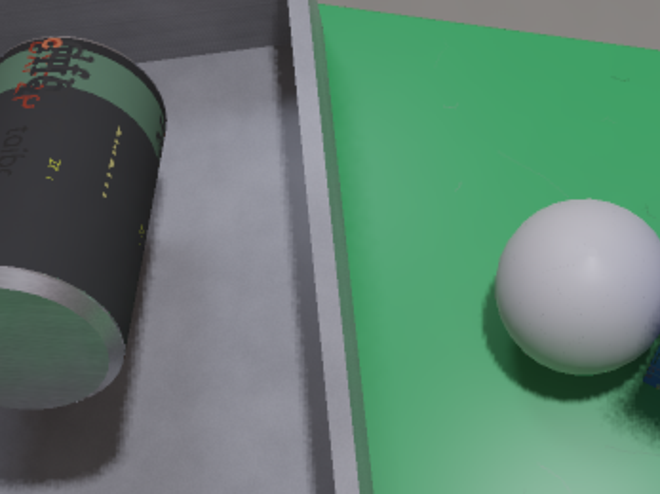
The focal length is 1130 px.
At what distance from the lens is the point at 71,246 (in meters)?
0.347

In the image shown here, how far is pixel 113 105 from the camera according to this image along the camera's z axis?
398 millimetres

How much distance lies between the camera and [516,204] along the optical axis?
1.557 ft

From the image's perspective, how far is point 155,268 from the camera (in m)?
0.479

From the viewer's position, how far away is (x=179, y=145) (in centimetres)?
50.1

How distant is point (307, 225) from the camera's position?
0.479 metres

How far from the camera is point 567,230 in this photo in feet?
1.305

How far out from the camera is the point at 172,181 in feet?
1.621
